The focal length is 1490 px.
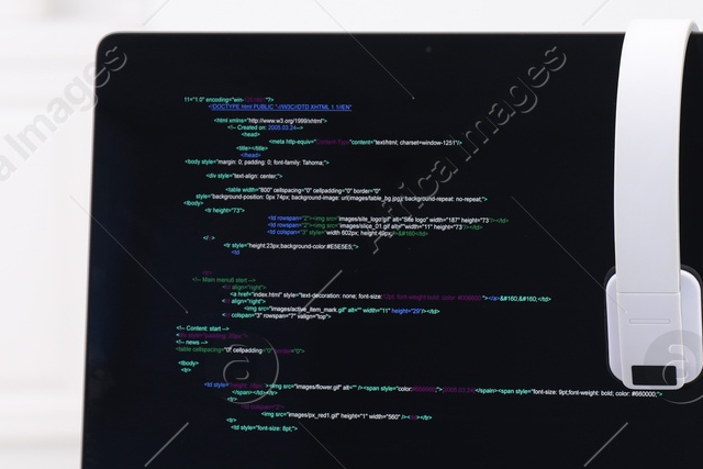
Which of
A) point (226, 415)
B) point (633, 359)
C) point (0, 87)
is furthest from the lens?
point (0, 87)

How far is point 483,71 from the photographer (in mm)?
996

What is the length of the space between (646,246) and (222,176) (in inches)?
13.2

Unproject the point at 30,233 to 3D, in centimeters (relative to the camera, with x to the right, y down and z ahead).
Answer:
(-62, 0, 293)

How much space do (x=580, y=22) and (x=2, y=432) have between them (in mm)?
1362

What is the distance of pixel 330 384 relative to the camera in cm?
101

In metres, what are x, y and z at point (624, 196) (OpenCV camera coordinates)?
(0.15, -0.02, 0.81)

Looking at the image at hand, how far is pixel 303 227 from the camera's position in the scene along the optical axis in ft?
3.33

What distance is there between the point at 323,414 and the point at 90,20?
2.25 meters

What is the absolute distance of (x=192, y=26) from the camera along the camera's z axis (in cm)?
284

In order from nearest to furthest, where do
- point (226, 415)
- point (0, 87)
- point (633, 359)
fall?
1. point (633, 359)
2. point (226, 415)
3. point (0, 87)

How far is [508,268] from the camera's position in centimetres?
99

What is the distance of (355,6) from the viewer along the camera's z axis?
283cm

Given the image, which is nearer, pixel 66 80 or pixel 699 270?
pixel 699 270

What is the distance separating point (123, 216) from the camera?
104 centimetres

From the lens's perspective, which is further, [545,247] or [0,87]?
[0,87]

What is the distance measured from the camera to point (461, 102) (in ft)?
3.28

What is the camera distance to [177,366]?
102cm

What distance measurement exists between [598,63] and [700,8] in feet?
6.30

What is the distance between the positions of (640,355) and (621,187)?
0.11 metres

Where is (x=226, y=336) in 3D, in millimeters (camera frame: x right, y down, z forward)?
(-83, 68, 1022)

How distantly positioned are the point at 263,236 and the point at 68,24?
2.00 metres
